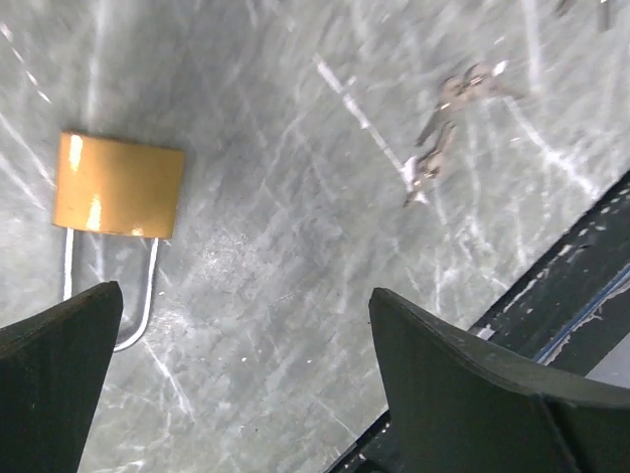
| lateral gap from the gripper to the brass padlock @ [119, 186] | 6.2 centimeters to the left |
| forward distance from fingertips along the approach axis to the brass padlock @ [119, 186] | 6.8 centimeters |
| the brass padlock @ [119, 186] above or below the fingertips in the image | above |
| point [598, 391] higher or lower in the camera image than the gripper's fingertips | lower |
